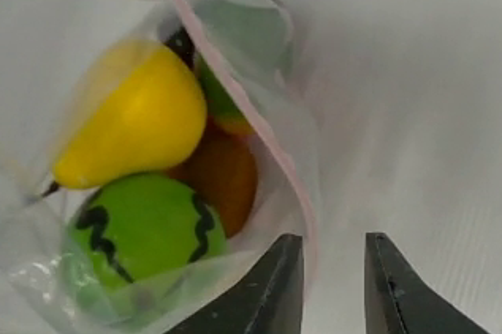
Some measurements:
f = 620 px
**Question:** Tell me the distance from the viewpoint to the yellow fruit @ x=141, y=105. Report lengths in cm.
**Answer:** Close to 30 cm.

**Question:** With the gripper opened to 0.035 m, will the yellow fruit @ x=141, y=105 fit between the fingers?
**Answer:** No

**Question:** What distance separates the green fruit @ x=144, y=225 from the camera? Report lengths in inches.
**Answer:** Looks like 12 in.

